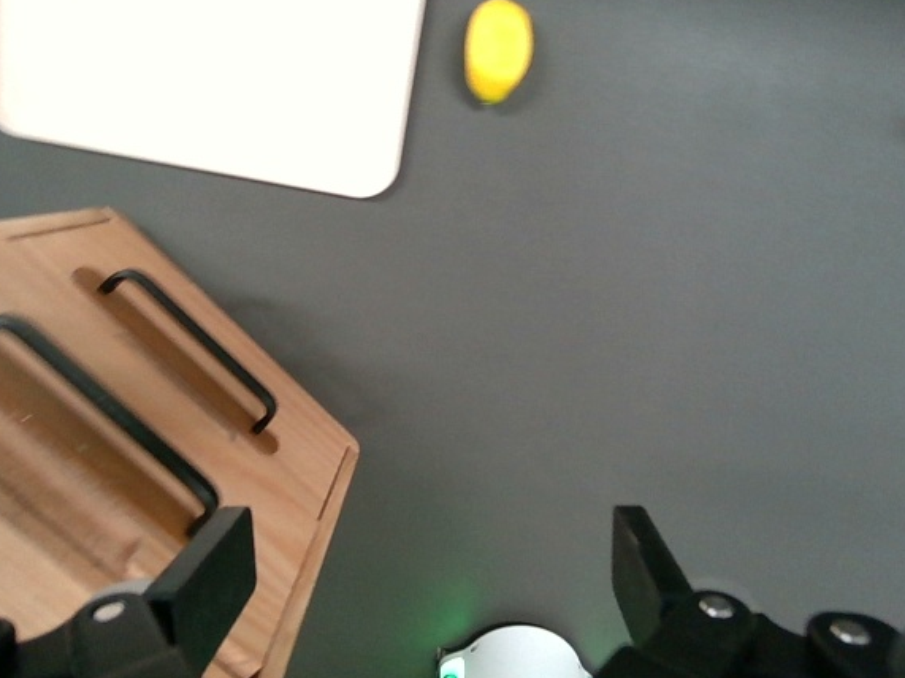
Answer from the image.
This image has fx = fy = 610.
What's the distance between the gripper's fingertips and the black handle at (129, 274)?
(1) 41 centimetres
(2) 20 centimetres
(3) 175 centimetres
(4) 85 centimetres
(1) 41 centimetres
